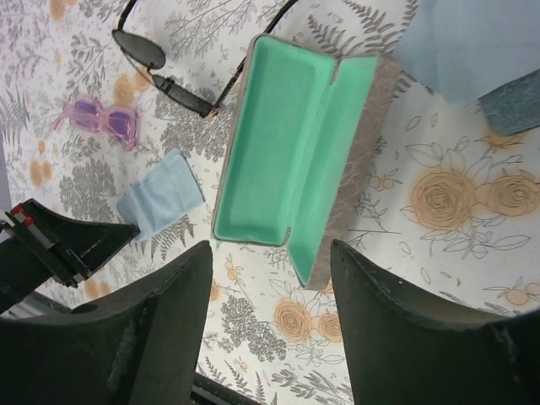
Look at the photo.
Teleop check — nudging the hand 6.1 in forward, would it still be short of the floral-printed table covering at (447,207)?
no
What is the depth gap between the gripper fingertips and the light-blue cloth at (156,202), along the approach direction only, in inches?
6.9 in
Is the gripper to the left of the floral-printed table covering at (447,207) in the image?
yes
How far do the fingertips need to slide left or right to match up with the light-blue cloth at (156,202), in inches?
left 5.4 in
